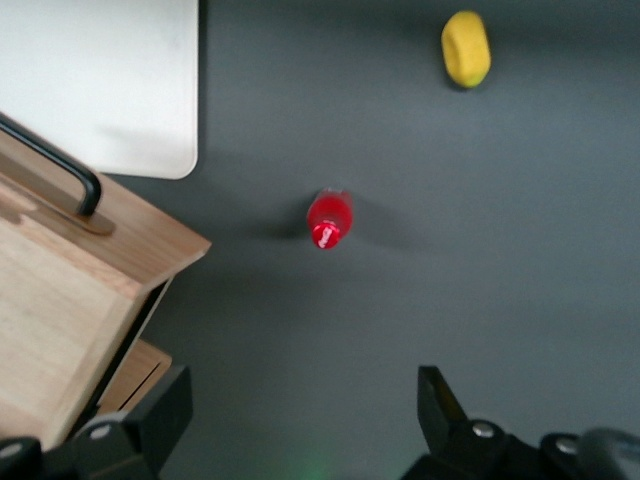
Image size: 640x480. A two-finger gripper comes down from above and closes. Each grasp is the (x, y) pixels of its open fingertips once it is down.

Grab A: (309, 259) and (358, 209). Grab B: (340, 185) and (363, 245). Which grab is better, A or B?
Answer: A

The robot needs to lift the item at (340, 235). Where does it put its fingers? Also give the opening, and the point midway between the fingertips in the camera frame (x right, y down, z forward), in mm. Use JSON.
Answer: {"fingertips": [[329, 192], [331, 262]], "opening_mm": 77, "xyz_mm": [6, -13, 415]}

